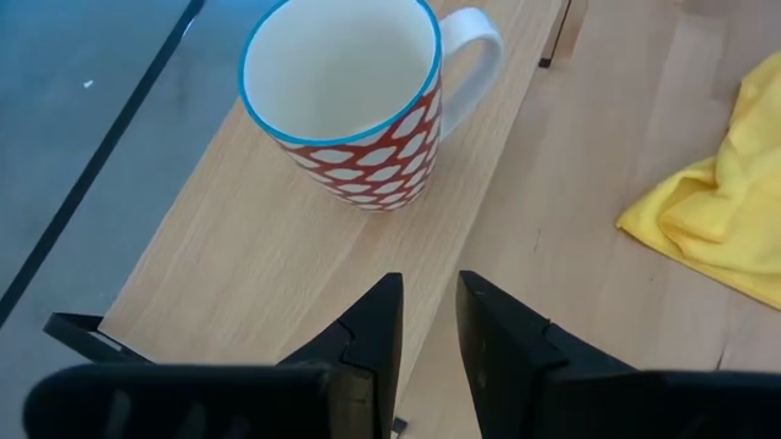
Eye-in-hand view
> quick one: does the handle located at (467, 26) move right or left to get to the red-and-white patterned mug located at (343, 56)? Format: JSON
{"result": "left"}
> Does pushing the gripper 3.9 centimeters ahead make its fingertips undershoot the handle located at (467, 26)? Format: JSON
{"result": true}
